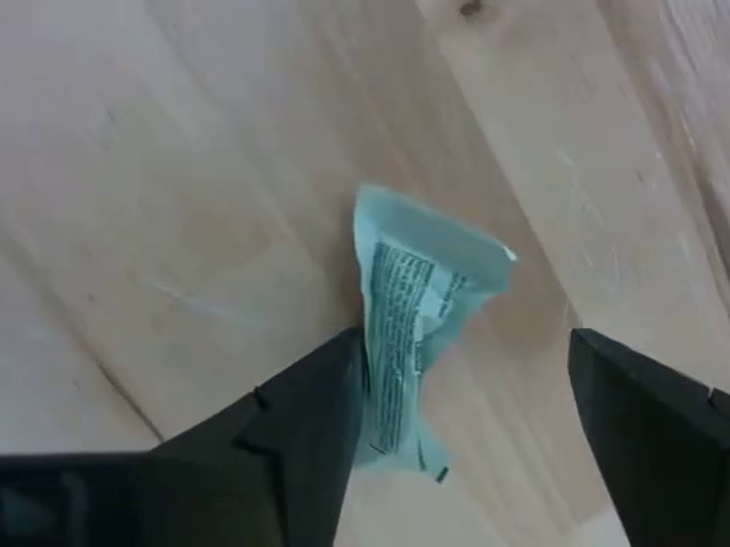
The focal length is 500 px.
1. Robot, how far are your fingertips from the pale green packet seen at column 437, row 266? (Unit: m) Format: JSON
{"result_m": 0.023}
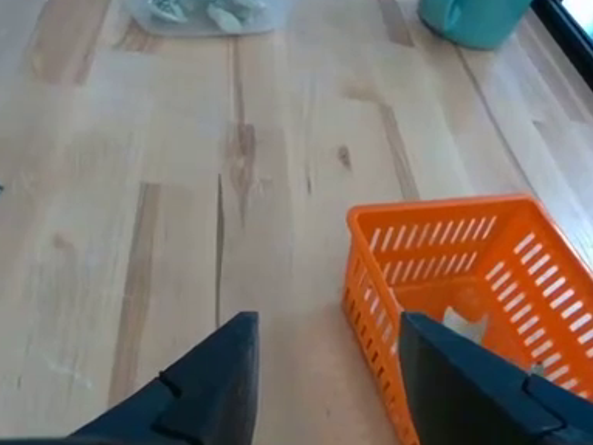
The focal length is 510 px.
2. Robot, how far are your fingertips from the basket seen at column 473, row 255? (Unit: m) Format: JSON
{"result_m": 0.192}
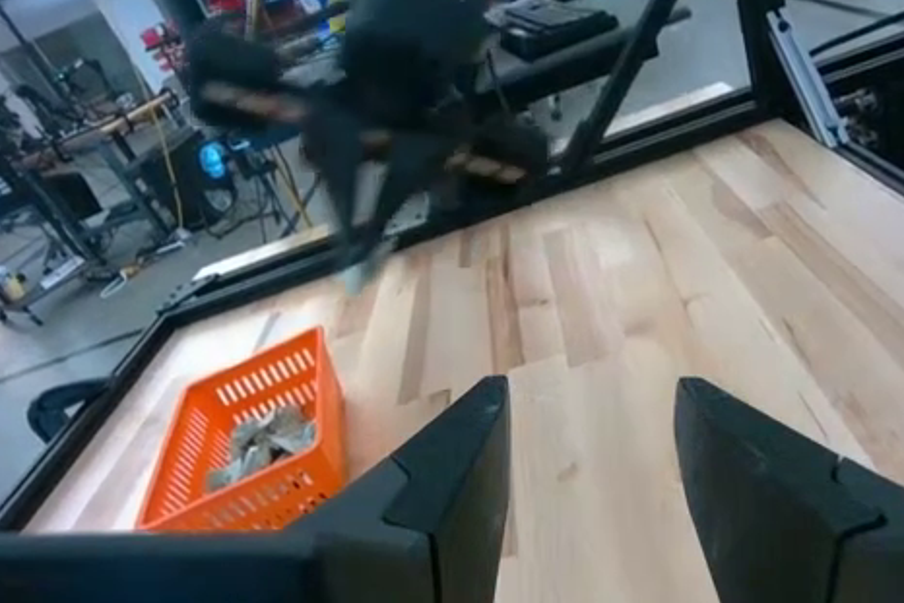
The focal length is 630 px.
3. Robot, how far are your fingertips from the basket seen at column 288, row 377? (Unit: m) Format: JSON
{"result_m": 0.424}
